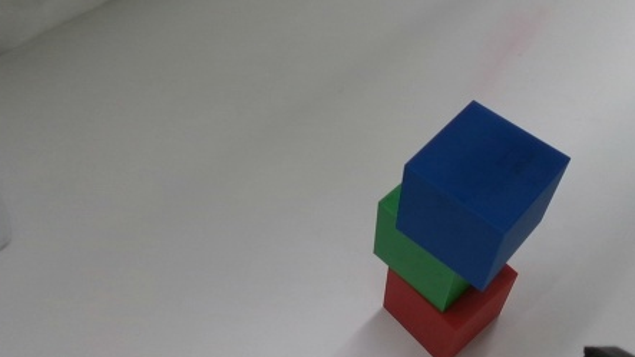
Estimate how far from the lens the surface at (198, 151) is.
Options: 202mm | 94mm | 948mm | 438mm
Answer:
438mm
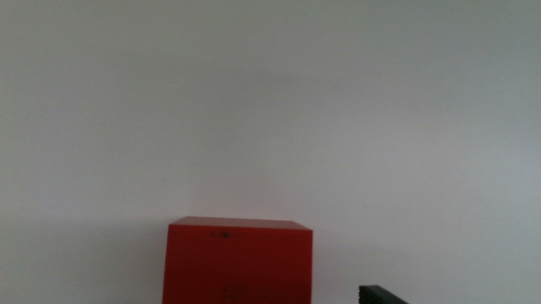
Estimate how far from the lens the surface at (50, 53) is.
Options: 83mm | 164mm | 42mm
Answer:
164mm
